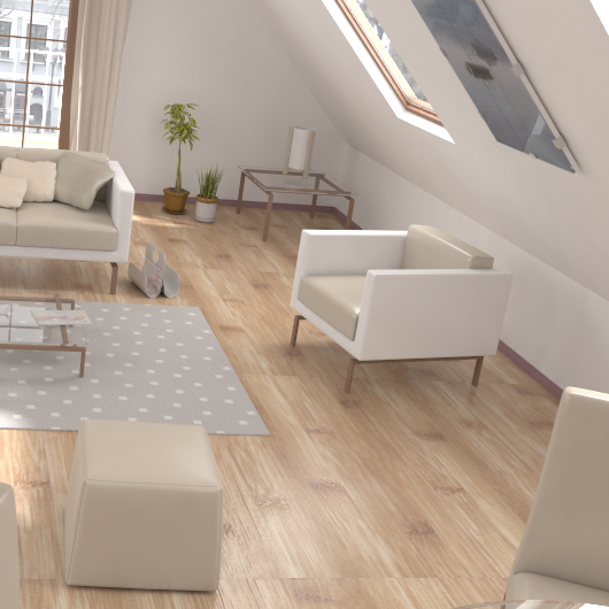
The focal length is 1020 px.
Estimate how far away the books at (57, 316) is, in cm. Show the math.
Edges: (33, 317), (88, 317)
True span ≈ 27.1 cm
Span in the image = 88 - 33 = 55 px
Depth = focal length * true span / span in the image = 1020 * 27.1 / 55 = 502.6 cm
